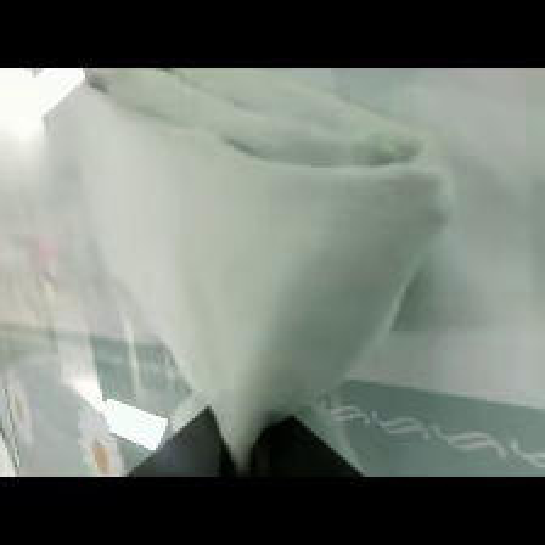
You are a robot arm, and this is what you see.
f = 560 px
- Estimate how far from the lens the surface at (x=504, y=461) is. Tell me briefly.
- Roughly 215mm from the viewpoint.
- Need the farther of the surface at (x=470, y=434) and the surface at (x=499, y=242) from the camera. Tell me briefly.
- The surface at (x=470, y=434).
- What's farther from the viewpoint: the surface at (x=363, y=461) or the surface at (x=356, y=120)? Tell me briefly.
- The surface at (x=363, y=461) is deeper.
- How far from the camera would you say the surface at (x=514, y=319) is? Tell me briefly.
- Approximately 197mm.
